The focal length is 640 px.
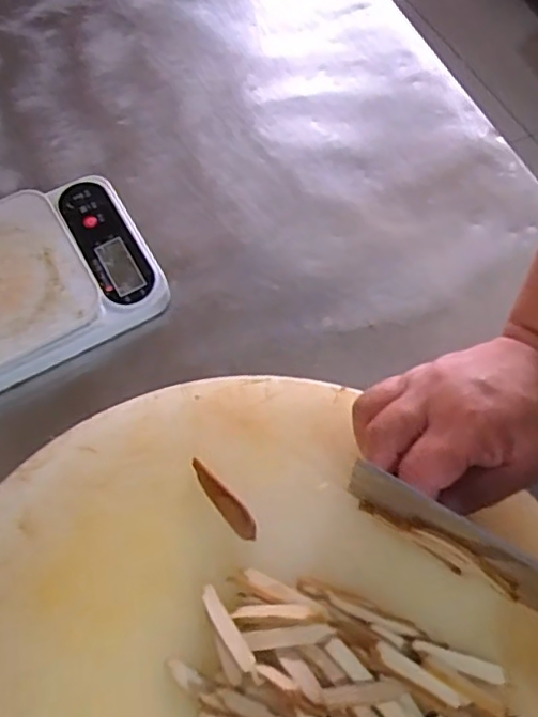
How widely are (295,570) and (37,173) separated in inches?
16.44

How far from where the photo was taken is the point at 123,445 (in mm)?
403

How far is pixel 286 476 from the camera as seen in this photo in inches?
15.71

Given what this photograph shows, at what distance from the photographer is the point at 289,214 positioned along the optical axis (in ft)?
1.821

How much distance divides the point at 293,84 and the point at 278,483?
0.410 meters

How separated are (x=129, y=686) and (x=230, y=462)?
130mm

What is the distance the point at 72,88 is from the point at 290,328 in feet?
1.133

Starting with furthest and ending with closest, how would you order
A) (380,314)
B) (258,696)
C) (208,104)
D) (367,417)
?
(208,104), (380,314), (367,417), (258,696)

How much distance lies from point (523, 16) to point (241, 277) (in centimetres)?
165.0

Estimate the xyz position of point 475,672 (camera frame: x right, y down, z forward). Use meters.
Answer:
(0.105, 0.160, 0.355)

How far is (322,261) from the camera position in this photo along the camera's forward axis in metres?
0.534

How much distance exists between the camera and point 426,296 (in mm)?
517

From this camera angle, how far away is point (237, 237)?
0.545m

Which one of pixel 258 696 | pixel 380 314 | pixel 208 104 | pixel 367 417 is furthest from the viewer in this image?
pixel 208 104

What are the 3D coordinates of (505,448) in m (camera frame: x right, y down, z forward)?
(0.122, 0.045, 0.348)

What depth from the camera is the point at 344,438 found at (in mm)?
407

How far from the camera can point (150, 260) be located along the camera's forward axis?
1.666ft

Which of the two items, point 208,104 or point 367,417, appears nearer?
point 367,417

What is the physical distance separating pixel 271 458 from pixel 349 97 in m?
0.383

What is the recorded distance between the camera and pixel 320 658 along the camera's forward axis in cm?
33.5

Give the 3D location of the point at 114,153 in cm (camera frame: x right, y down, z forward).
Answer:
(-14.4, -19.2, 57.8)
